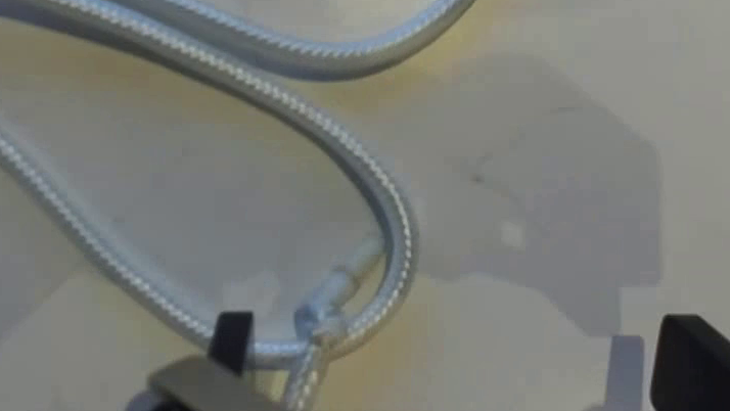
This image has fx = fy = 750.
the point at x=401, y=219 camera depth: 17.3 centimeters.
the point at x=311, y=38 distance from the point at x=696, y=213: 10.0 centimeters.
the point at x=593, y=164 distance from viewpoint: 18.2 centimeters.
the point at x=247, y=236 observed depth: 17.8 centimeters.
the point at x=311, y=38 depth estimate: 17.6 centimeters.
